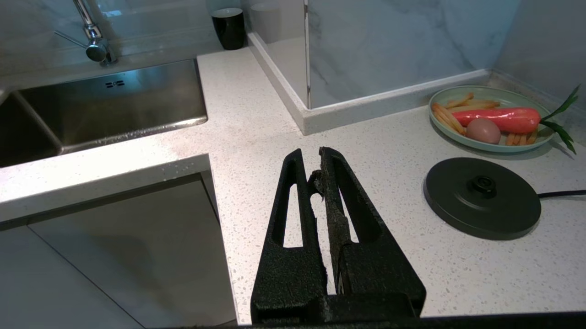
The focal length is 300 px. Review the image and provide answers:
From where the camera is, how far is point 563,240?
353 mm

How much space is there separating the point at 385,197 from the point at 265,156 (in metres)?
0.207

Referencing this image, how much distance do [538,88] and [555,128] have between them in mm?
110

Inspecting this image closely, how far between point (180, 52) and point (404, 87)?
67.6 centimetres

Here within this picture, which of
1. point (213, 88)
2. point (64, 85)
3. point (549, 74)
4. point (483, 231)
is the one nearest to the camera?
point (483, 231)

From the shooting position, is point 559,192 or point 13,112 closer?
point 559,192

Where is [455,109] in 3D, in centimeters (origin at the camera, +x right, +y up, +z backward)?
(29.7, 10.7, -54.3)

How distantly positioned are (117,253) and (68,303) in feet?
0.694

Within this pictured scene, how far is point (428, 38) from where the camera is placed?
50.7 centimetres

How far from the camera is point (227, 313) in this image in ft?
3.157

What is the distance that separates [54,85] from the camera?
2.657 feet

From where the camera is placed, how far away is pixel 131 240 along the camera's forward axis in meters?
0.623

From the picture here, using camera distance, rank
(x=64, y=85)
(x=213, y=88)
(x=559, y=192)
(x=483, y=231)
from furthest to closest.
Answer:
(x=64, y=85) → (x=213, y=88) → (x=559, y=192) → (x=483, y=231)

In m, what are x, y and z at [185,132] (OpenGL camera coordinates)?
(-0.213, 0.067, -0.576)

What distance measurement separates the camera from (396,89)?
0.558 m

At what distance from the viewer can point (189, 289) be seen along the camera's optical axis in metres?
0.810

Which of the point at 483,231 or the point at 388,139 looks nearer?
the point at 483,231

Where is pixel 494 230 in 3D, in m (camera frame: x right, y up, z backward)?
(0.240, -0.076, -0.353)

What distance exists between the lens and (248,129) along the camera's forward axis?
22.49 inches

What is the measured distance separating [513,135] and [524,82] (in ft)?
0.460

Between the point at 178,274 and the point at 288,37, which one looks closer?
the point at 288,37

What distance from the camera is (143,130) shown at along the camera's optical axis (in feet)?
3.149

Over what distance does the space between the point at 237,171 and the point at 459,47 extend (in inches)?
18.24
